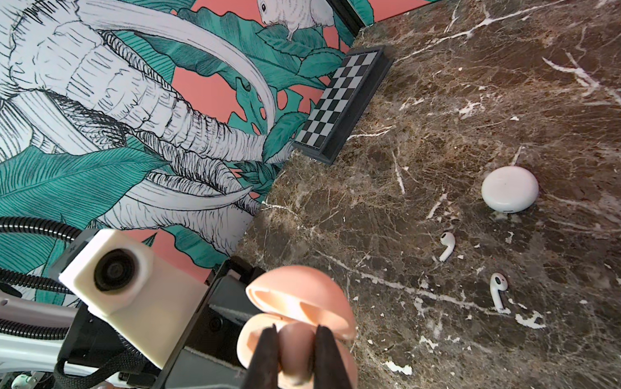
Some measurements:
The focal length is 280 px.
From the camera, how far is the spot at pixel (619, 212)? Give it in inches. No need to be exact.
Approximately 10 in.
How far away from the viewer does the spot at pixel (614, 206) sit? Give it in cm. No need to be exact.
Looks like 27 cm.
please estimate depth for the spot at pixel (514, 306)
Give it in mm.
282 mm, roughly.
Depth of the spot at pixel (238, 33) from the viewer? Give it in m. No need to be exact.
It's about 0.63 m away.
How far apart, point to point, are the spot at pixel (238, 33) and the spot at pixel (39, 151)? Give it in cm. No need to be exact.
Roughly 46 cm.
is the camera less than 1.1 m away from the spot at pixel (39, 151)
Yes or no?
Yes
